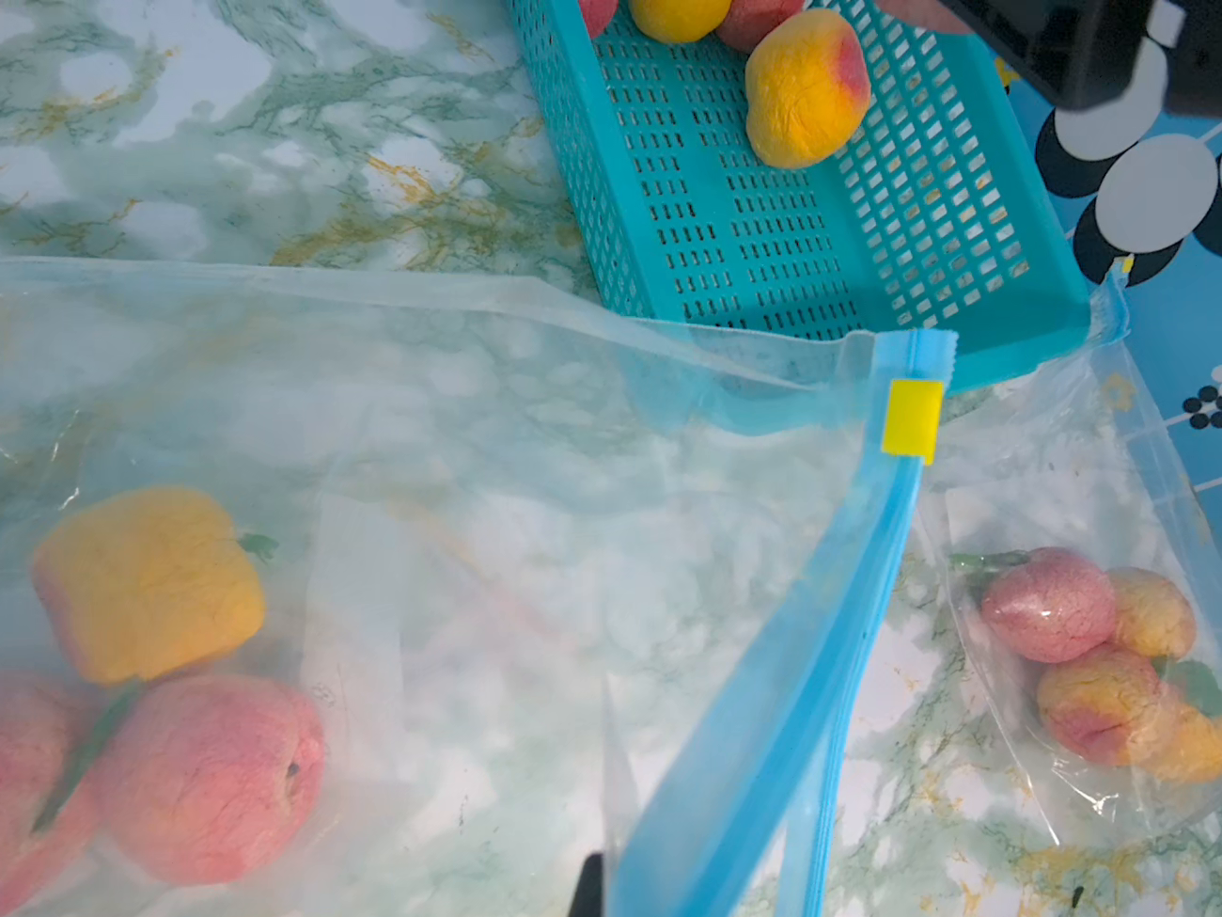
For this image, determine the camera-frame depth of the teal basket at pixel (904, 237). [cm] 40.8cm.
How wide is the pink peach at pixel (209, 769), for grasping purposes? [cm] 6.9cm.
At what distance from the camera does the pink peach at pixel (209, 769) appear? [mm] 210mm.
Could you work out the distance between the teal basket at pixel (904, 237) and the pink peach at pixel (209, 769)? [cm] 45.7cm.
